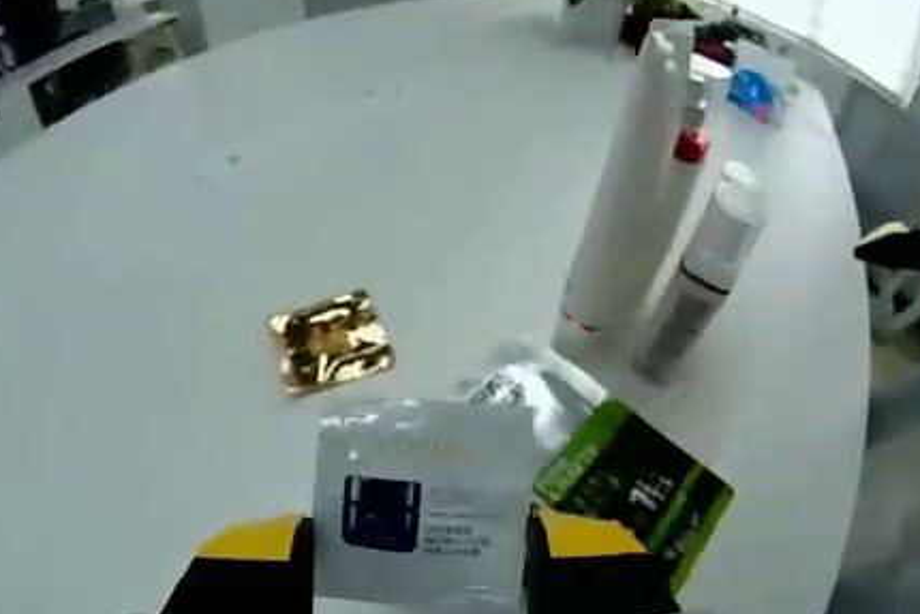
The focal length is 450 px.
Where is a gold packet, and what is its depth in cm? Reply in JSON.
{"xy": [330, 339], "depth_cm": 26.4}
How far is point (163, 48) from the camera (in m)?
1.839
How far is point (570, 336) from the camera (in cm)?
23.4
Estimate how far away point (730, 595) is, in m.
0.152
